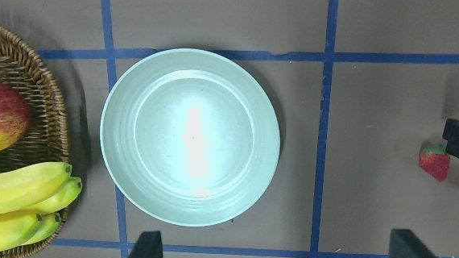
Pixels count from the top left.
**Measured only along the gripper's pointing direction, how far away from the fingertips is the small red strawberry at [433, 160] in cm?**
24.2 cm

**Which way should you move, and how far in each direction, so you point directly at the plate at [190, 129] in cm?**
left: 8.3 cm, then up: 0.2 cm

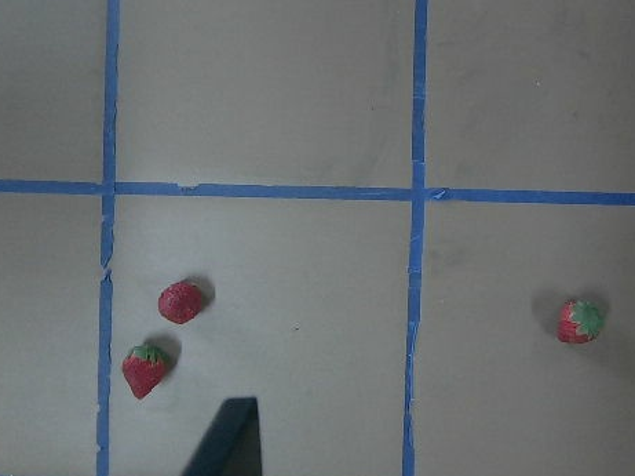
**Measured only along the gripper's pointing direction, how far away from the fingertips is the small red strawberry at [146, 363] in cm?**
31.1 cm

